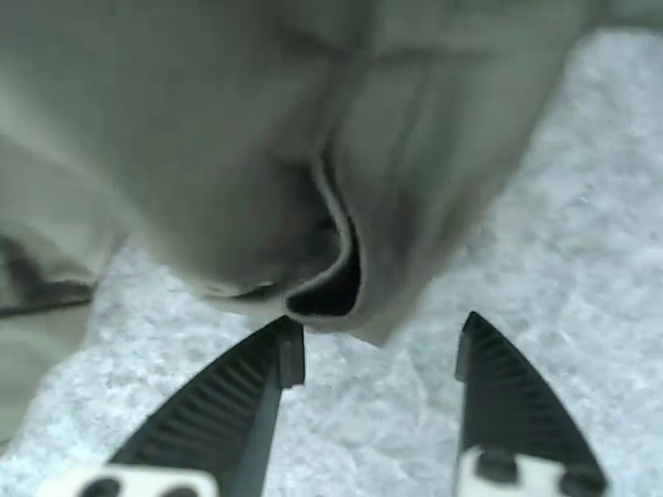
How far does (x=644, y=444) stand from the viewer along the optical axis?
0.631 ft

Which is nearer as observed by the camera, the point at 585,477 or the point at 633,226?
the point at 585,477

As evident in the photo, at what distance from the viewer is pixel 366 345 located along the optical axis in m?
0.171

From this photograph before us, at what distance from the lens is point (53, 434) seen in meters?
0.186

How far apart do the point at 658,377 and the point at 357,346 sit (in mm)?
116

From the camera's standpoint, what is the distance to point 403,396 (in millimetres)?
180

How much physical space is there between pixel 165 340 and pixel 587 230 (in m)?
0.150

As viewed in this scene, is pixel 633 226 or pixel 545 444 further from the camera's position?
pixel 633 226

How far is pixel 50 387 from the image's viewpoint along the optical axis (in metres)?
0.177

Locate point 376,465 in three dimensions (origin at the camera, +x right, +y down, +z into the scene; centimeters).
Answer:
(1.9, 8.9, 19.4)

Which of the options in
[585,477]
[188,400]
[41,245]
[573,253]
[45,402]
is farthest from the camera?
[45,402]

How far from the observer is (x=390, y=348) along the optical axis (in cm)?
17.1

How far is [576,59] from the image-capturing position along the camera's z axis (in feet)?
0.436

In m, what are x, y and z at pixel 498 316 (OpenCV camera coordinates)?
(0.060, 0.024, 0.167)

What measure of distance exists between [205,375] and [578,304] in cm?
13.0

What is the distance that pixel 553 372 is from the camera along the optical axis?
0.579 feet

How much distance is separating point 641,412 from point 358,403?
113 millimetres
